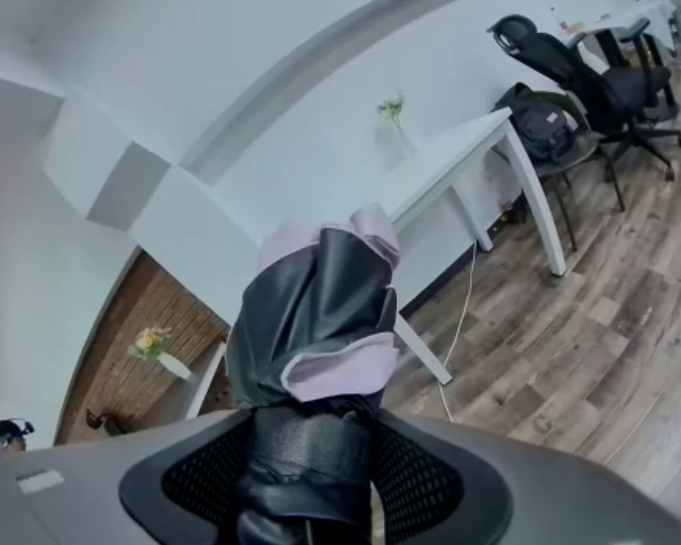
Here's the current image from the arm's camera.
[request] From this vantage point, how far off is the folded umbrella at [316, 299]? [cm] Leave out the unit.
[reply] 10.3
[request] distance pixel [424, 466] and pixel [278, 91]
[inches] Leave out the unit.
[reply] 56.0
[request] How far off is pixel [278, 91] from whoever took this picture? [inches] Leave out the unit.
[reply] 40.5
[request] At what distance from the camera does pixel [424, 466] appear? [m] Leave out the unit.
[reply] 0.065
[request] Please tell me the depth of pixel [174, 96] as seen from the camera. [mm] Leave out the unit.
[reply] 809
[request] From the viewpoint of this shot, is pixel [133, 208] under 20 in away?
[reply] no
